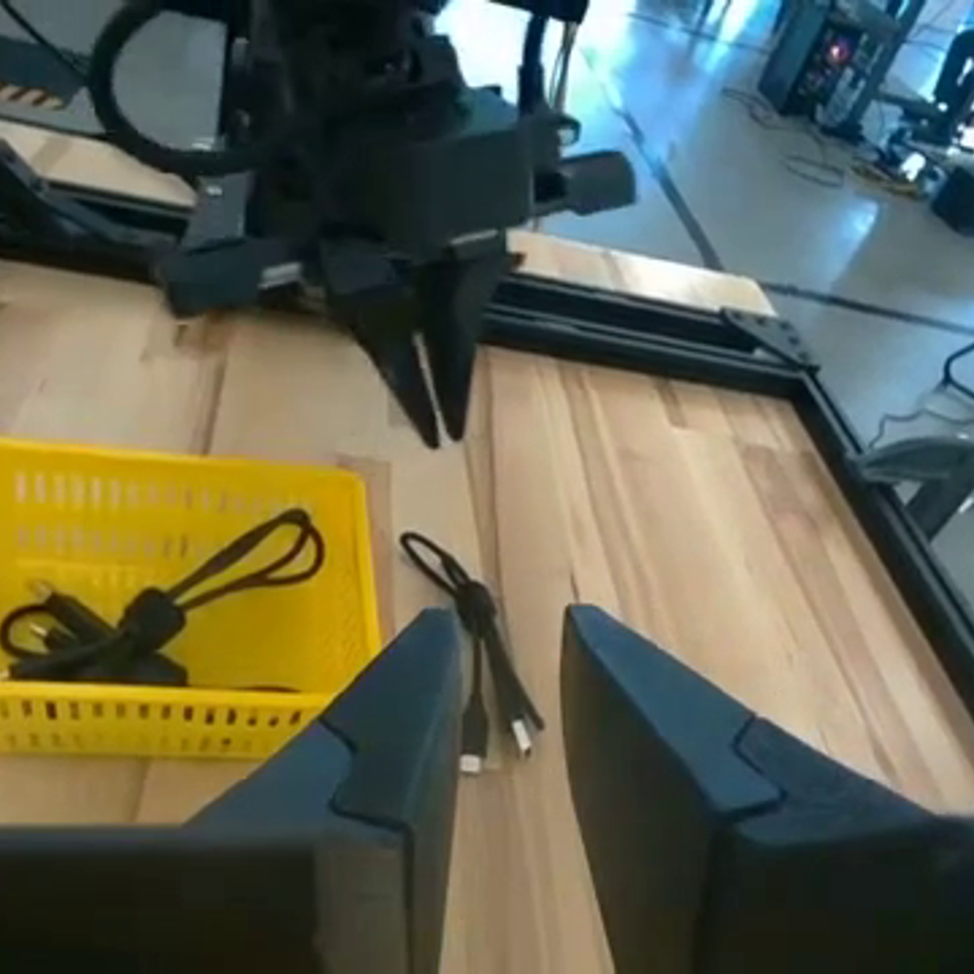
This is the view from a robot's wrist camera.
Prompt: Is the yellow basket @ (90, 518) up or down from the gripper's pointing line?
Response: down

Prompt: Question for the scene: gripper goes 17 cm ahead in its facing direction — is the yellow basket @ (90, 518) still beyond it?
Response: yes

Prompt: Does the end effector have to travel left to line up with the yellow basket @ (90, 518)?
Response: yes

